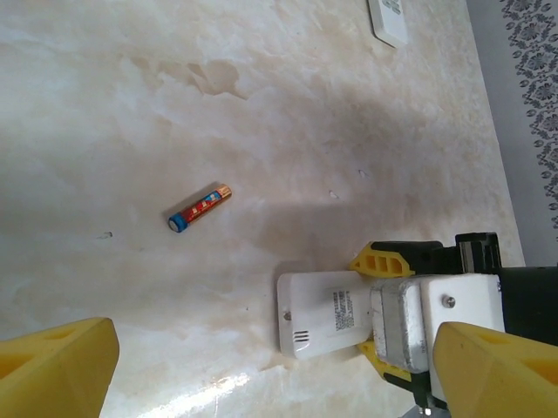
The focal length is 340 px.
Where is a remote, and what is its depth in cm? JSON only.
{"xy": [318, 327], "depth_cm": 22.4}
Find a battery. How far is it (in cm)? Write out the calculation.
Location: (199, 207)
Edge pixels: (169, 227), (230, 190)
Size in the image = √((230 - 169)² + (227 - 190)²) = 71 px
Physical size ≈ 4.4 cm
Distance = focal length · physical size / size in the image = 340 · 4.4 / 71 = 21.1 cm
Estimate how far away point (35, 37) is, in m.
0.164
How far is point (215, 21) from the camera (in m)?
0.239
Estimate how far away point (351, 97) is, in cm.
33.2
